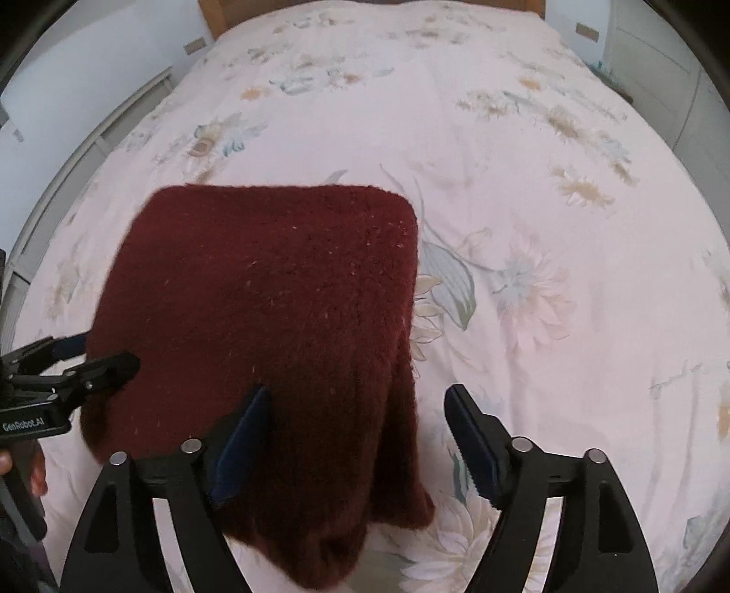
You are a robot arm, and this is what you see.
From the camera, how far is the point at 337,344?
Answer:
11.5 cm
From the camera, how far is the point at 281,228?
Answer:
15.8 cm
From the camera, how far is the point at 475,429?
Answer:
8.0 cm
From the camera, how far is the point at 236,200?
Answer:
18.8 cm
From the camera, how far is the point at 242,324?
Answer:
12.8 cm
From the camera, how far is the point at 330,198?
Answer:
16.6 cm
